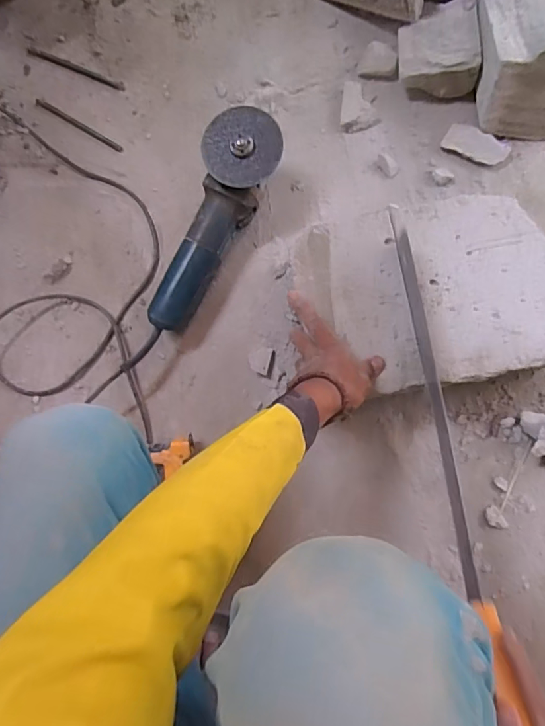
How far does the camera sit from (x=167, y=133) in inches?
26.38

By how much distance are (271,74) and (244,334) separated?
1.231ft

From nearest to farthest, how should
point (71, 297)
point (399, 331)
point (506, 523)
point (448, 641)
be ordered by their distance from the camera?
point (448, 641) < point (399, 331) < point (506, 523) < point (71, 297)

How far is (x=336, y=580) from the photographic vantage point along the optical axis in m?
0.20

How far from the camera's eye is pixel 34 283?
0.66 metres

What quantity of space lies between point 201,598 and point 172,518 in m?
0.05

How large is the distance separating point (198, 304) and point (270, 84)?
13.05 inches

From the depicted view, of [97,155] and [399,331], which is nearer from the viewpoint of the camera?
[399,331]

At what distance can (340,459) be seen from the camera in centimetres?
60.4

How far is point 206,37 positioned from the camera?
0.68 metres

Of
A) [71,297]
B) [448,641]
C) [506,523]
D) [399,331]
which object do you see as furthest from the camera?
[71,297]

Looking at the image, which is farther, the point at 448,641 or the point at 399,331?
the point at 399,331

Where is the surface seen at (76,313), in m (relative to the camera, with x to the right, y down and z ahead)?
(-0.276, -0.069, 0.654)

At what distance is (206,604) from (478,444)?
0.44 m

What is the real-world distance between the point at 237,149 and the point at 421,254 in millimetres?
252

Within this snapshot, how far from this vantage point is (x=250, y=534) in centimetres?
30.3

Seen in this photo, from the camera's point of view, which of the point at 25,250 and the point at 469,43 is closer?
the point at 469,43

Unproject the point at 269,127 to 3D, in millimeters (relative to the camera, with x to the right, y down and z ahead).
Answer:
(-4, -281, 555)

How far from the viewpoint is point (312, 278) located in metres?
0.53

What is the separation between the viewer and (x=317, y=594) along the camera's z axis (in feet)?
0.66

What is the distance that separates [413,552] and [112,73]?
0.79 m

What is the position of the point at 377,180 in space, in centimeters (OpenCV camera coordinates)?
(14.2, -24.8, 63.1)

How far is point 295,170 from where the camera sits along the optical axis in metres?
0.64
